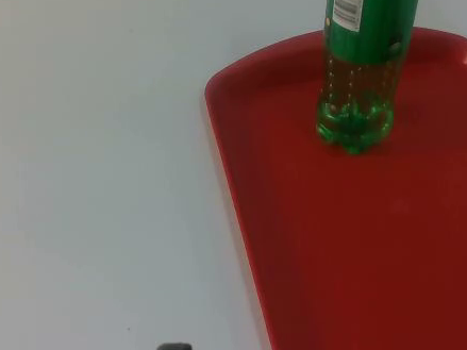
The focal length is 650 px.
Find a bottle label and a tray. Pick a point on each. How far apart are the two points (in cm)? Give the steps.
Bottle label: pixel (370, 20), depth ~ 43.6 cm
Tray: pixel (399, 255), depth ~ 47.2 cm
Gap across the image ~ 16.2 cm
Depth gap = 47.2 - 43.6 = 3.6 cm
Distance = sqrt(gap across the image**2 + depth gap**2) = sqrt(16.2**2 + 3.6**2) = 16.6 cm
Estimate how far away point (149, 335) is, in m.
0.44
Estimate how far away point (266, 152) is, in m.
0.54
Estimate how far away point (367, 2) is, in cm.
42.6
